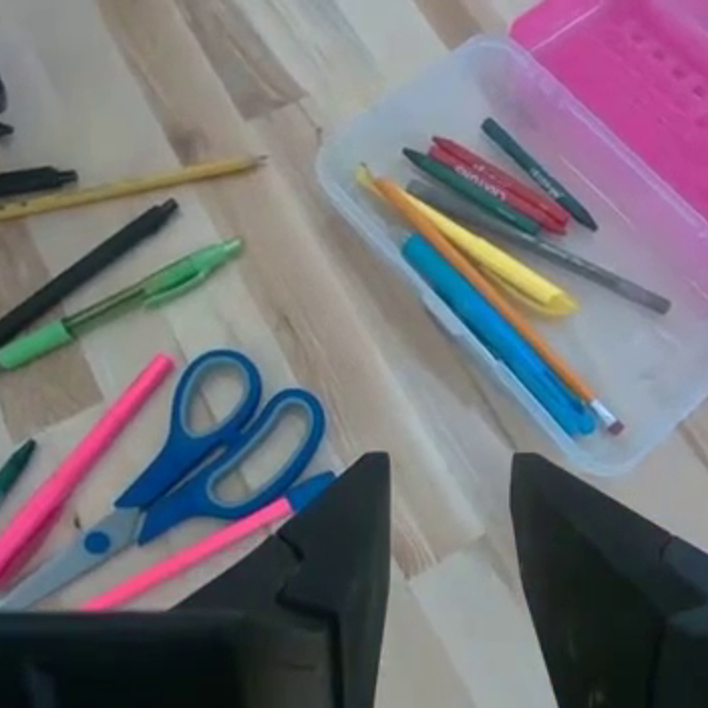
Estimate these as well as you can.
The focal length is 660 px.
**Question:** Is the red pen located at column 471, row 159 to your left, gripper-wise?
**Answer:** nope

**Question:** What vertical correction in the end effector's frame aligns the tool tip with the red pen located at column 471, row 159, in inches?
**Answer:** up by 1.4 in

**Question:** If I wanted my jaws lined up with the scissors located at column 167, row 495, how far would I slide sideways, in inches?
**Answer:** left by 4.5 in

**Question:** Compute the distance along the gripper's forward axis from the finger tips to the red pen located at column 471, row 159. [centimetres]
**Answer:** 28.3 cm

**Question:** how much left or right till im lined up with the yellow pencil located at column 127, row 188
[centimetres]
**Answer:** left by 15.3 cm

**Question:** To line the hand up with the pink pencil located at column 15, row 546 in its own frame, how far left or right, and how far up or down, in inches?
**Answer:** left by 7.0 in / down by 4.8 in

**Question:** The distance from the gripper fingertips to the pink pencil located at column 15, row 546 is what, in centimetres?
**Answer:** 26.1 cm

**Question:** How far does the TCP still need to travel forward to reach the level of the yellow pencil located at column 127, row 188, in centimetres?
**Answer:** 26.8 cm

